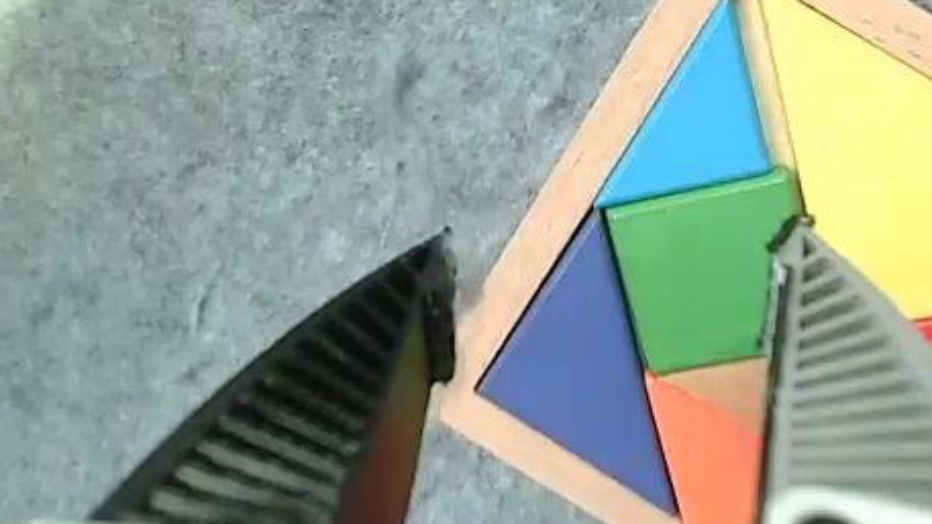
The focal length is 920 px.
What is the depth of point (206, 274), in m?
0.21
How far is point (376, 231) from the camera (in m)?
0.20
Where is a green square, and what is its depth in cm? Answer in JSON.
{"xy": [700, 270], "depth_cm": 17.8}
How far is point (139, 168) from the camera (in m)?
0.21
